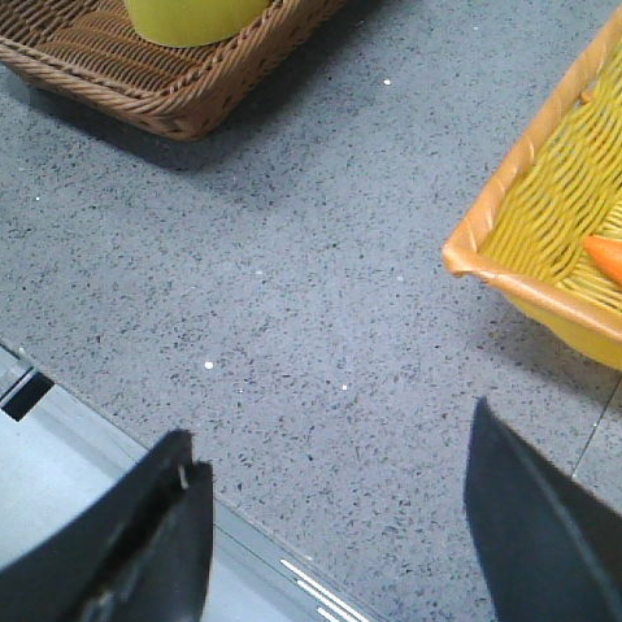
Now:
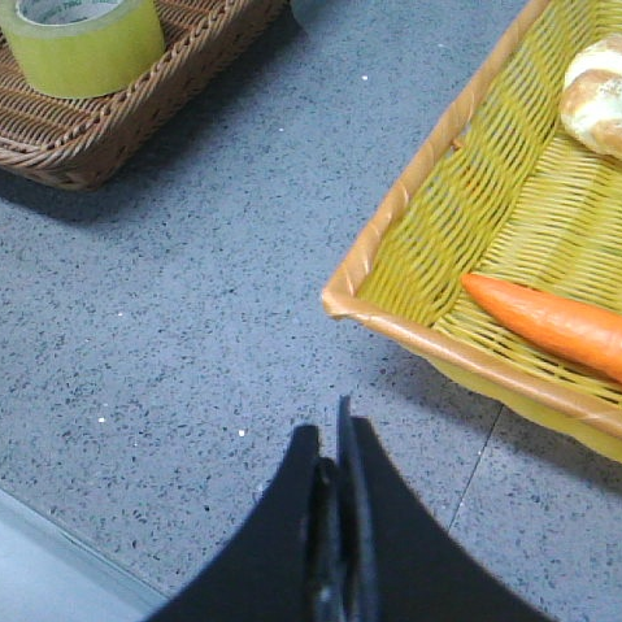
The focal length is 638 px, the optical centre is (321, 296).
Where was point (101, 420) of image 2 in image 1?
[208, 365]
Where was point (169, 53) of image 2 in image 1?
[279, 1]
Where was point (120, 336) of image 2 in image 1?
[225, 285]
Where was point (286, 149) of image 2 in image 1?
[392, 102]
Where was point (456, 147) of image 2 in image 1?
[583, 101]
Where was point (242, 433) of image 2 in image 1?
[345, 387]
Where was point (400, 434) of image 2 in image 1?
[509, 400]
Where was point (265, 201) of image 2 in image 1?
[369, 156]
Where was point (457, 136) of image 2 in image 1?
[586, 89]
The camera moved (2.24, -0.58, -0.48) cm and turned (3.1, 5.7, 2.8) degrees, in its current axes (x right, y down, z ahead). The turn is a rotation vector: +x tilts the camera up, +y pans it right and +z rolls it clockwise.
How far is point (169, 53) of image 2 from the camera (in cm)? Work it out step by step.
In image 1: (279, 1)
Lens distortion: small
Corrected for the turn = (279, 1) rotated by (-3.1, -5.7, -2.8) degrees = (203, 42)
Disparity in x = 203 - 169 = 34 px
Pixels from centre = 203 - 321 = -118 px
Depth = (focal length × move right - pixels from centre × move ahead) / disparity = (638 × 2.24 - (-118) × (-0.48)) / 34 = (1429.12 - 56.64) / 34 = 1372.48 / 34 = 40.4 cm
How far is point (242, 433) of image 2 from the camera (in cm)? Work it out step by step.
In image 1: (345, 387)
Lens distortion: small
Corrected for the turn = (345, 387) rotated by (-3.1, -5.7, -2.8) degrees = (287, 423)
Disparity in x = 287 - 242 = 45 px
Pixels from centre = 287 - 321 = -34 px
Depth = (focal length × move right - pixels from centre × move ahead) / disparity = (638 × 2.24 - (-34) × (-0.48)) / 45 = (1429.12 - 16.32) / 45 = 1412.8 / 45 = 31.4 cm
